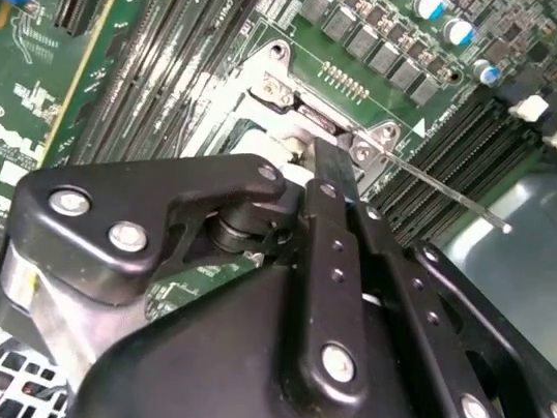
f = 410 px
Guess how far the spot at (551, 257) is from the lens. 153 millimeters
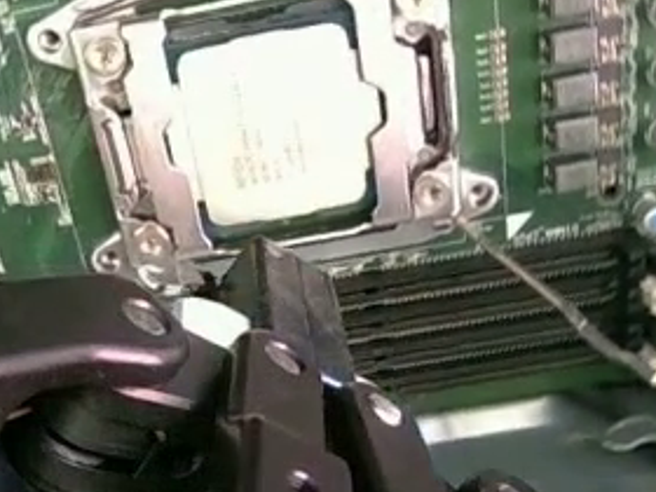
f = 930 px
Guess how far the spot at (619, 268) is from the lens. 246 millimeters
